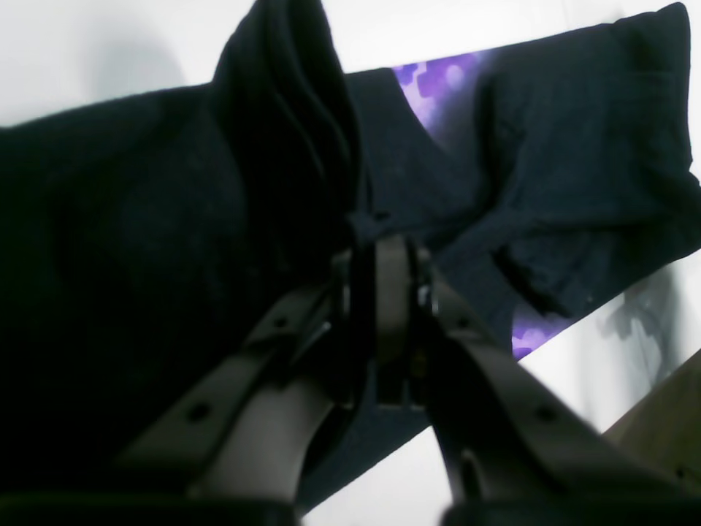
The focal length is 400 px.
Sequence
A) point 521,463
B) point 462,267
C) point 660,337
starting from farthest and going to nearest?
point 660,337
point 462,267
point 521,463

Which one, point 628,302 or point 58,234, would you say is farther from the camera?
point 628,302

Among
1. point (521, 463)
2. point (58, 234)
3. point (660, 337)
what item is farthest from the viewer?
point (660, 337)

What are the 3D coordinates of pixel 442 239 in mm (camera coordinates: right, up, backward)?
(46, 12, -197)

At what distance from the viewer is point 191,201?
0.136 meters

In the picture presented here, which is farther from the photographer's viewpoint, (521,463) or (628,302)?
(628,302)

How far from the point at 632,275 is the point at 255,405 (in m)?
0.275

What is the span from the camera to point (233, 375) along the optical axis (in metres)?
0.072

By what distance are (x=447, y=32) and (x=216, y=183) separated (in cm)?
16.0

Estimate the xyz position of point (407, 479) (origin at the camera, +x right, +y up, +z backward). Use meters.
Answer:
(0.027, -0.103, -0.186)

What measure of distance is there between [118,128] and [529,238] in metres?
0.199

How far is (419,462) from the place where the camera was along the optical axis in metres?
0.190

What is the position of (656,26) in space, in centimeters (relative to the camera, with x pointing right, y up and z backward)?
(21.8, 16.8, -26.7)

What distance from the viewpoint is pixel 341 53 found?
0.188 m

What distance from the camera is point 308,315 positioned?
0.292 ft

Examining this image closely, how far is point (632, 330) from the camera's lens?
0.888 feet

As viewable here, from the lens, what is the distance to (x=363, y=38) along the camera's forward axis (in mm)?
193

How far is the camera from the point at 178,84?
15.5 centimetres

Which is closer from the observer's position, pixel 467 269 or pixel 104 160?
pixel 104 160

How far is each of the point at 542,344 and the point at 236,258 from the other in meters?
0.182

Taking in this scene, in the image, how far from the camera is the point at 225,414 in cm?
6.3

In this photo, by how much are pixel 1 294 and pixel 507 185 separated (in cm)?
21.8

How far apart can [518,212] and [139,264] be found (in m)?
0.181
